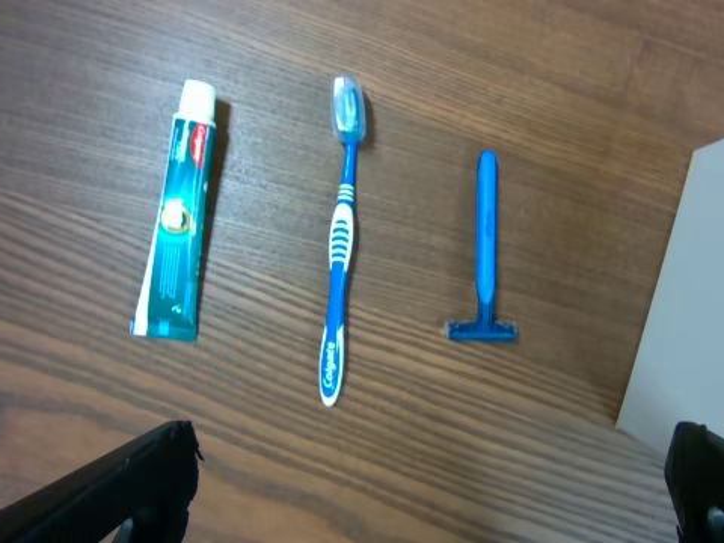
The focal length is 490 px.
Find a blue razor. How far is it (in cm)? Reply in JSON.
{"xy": [483, 248], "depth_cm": 28.9}
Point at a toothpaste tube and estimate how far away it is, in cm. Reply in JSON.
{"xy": [183, 210], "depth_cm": 26.8}
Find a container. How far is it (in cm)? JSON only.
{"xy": [706, 287], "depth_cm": 25.8}
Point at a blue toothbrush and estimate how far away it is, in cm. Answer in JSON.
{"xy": [341, 240], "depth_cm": 28.1}
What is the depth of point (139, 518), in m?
0.081
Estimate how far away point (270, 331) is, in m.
0.287
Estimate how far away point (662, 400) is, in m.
0.266
